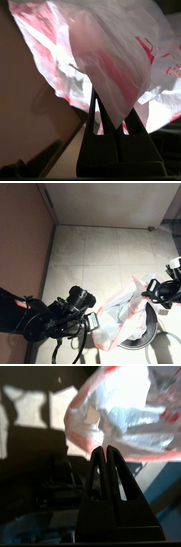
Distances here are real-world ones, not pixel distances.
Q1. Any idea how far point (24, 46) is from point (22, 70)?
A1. 119mm

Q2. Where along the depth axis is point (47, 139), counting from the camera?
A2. 774mm

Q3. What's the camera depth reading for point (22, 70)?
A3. 745mm

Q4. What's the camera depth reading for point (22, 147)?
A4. 688mm

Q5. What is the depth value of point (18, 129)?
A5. 686mm

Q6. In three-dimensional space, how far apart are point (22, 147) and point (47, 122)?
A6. 152mm

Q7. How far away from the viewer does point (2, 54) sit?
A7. 693mm

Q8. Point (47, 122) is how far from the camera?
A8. 788mm

